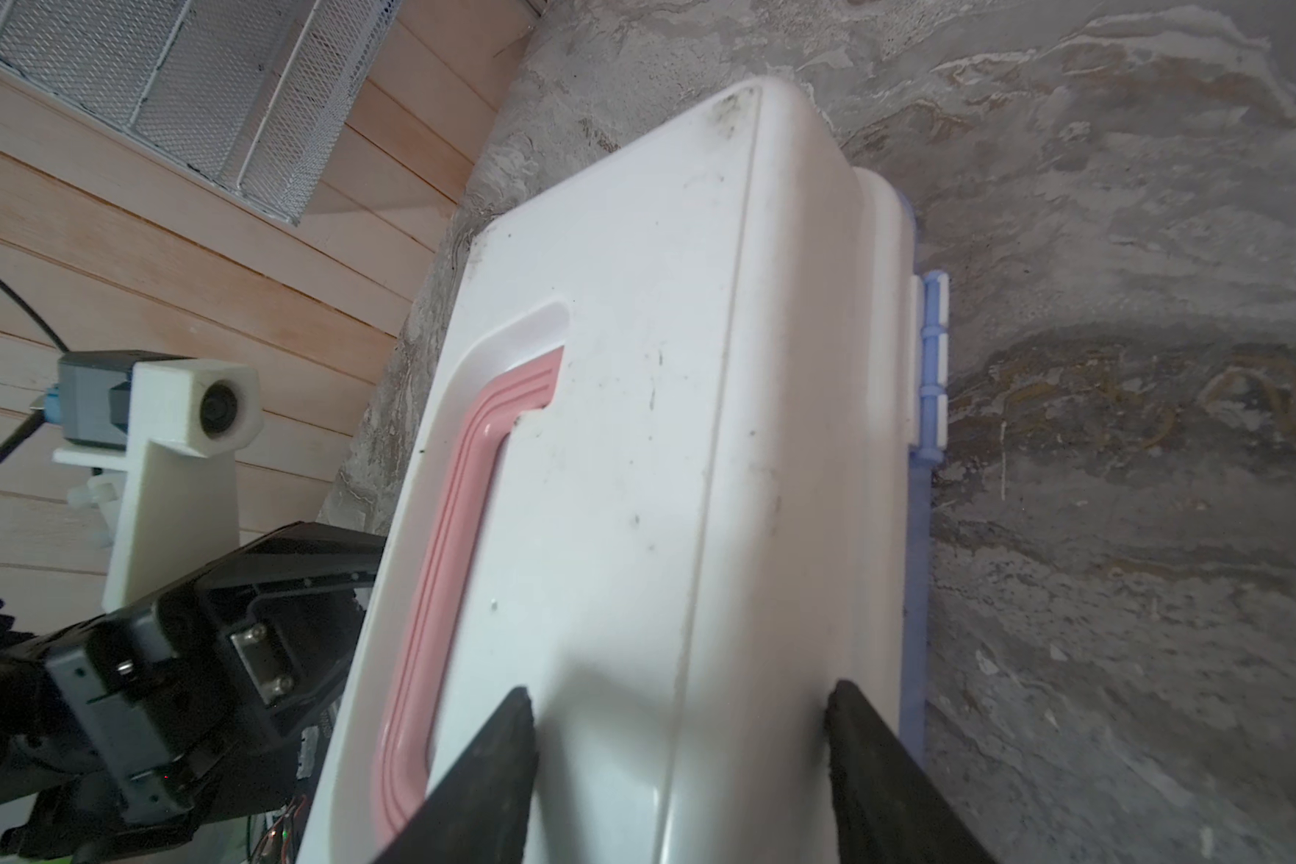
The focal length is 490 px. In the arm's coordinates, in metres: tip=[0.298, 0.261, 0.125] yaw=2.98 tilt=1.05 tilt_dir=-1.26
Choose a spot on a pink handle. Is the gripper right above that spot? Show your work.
Pink handle: at (522, 390)
Going straight down, the gripper lands at: (666, 714)
Offset right in the image ≈ -0.044 m
Offset up in the image ≈ 0.075 m
Image right, in the arm's axes = (cos(yaw), sin(yaw)) = (cos(2.98), sin(2.98)) = (-0.987, 0.161)
Image up, in the arm's axes = (-sin(yaw), cos(yaw)) = (-0.161, -0.987)
Move = offset right * image right + offset up * image up = -0.044 * (-0.987, 0.161) + 0.075 * (-0.161, -0.987) = (0.031, -0.081) m
Goal = tip + move = (0.298, 0.261) + (0.031, -0.081) = (0.329, 0.180) m
Distance to move = sqrt(0.031^2 + (-0.081)^2) = 0.087 m
Lined up (within 0.02 m)? 0.087 >= 0.02, so no
